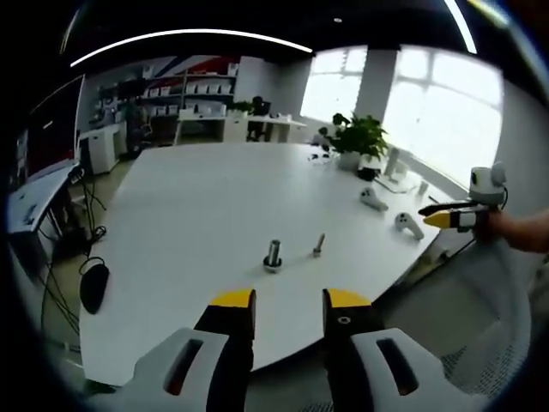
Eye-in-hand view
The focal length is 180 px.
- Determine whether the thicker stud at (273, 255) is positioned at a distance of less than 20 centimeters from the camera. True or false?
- false
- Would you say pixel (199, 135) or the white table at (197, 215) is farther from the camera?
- pixel (199, 135)
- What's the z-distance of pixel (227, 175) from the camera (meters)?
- about 0.678 meters
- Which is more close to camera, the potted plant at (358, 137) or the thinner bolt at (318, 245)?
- the thinner bolt
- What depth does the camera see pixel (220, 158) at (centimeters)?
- about 83.7 centimeters
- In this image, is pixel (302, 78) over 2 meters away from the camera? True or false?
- true
